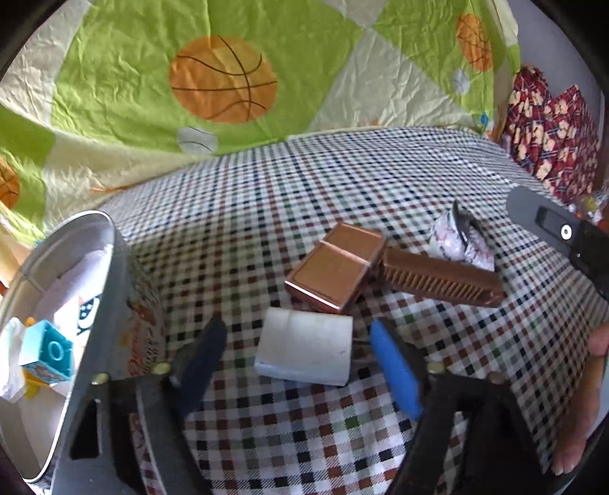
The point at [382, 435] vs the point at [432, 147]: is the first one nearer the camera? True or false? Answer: true
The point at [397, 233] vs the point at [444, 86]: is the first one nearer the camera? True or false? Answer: true
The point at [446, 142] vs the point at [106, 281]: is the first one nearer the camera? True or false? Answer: false
